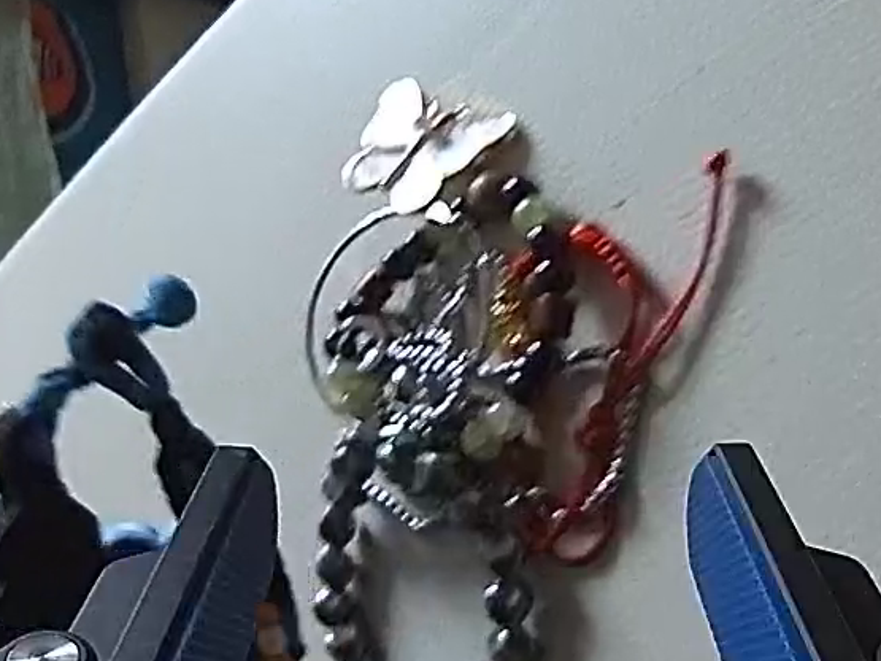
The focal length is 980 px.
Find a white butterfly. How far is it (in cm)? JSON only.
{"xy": [421, 142], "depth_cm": 21.9}
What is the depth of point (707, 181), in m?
0.18
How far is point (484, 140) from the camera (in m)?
0.21
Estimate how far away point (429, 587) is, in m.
0.19
